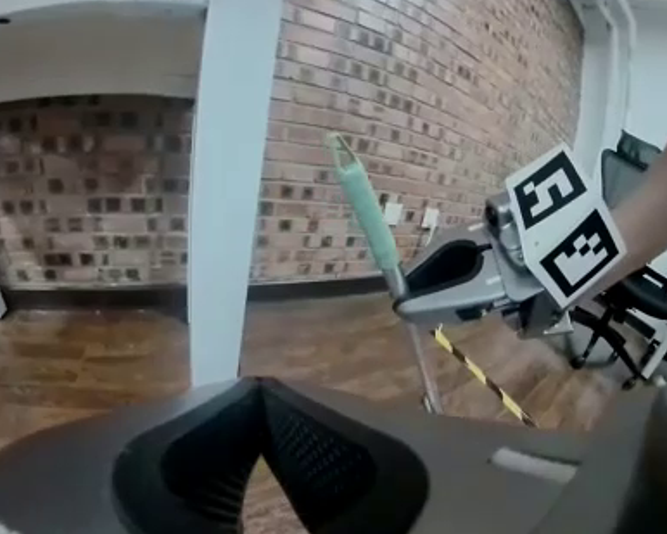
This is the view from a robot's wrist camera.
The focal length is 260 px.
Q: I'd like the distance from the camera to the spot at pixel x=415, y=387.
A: 80.1cm
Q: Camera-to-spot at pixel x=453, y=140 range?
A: 112.1cm
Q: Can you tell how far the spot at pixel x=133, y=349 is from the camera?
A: 58.4cm
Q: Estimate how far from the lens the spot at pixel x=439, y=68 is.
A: 91.4cm
